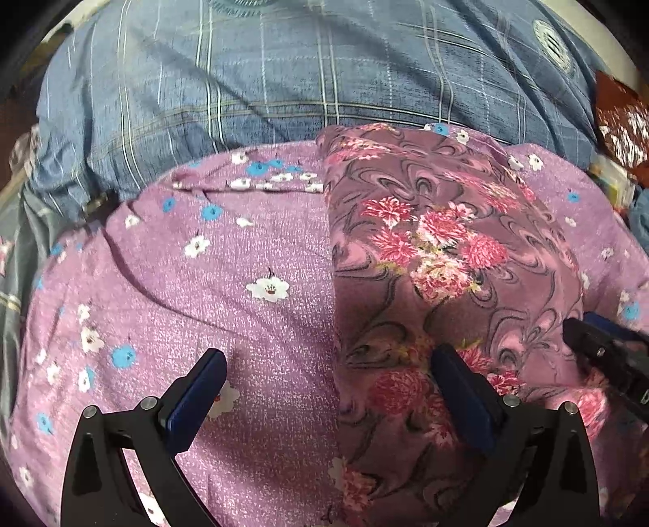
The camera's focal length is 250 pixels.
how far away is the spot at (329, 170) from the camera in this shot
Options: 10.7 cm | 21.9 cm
21.9 cm
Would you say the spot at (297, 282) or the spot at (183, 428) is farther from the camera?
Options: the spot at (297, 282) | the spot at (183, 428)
the spot at (297, 282)
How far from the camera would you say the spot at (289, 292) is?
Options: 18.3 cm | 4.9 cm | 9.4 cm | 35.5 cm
18.3 cm
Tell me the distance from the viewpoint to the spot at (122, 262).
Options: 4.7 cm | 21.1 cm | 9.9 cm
21.1 cm
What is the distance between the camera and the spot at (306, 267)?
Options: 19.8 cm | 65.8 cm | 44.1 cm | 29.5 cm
19.8 cm
